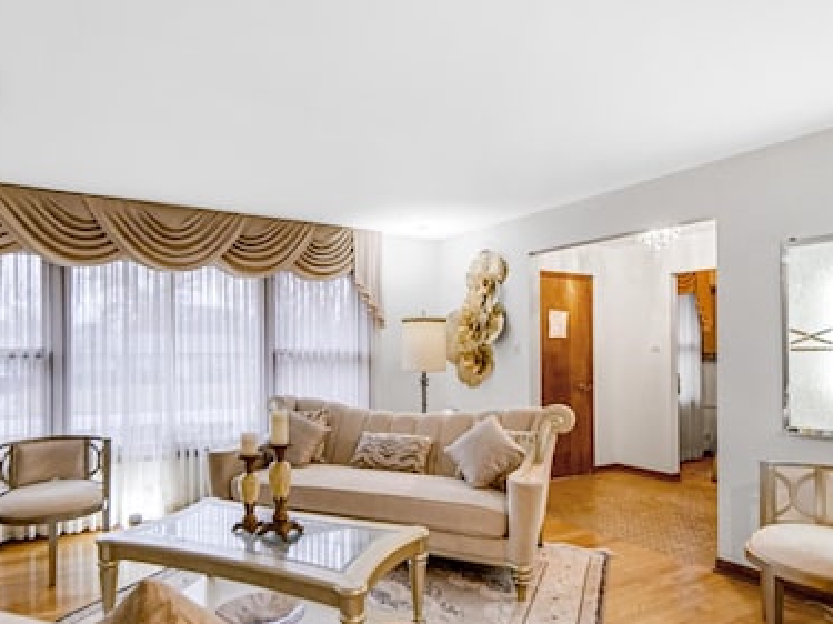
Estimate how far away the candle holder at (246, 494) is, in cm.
246.5
